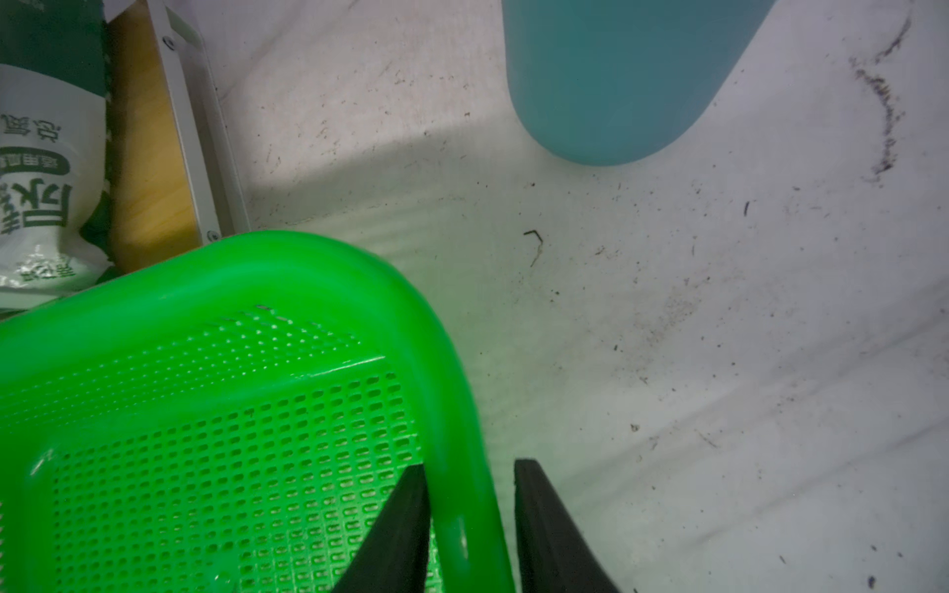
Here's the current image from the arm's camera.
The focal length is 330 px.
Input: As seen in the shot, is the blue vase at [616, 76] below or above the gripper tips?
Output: above
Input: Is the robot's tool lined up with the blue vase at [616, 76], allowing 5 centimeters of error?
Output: no
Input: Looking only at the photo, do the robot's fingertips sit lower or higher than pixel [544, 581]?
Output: higher
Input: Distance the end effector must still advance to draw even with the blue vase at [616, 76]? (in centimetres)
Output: approximately 6.8 centimeters
